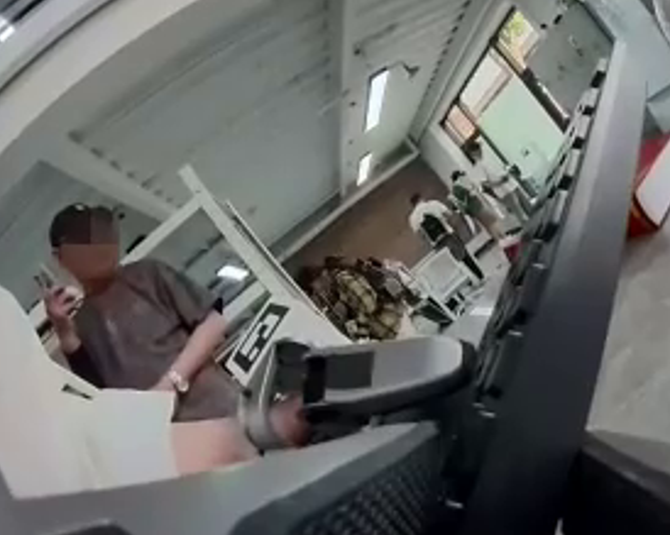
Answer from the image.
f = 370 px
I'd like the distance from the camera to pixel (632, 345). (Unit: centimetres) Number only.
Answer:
17.6
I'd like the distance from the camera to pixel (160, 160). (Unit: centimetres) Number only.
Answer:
301.1
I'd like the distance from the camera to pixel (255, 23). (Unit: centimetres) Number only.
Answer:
231.6
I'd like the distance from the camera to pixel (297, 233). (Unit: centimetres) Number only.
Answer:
504.6
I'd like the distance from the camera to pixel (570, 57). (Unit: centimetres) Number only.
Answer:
240.1
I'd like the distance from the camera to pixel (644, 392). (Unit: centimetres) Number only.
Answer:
13.8
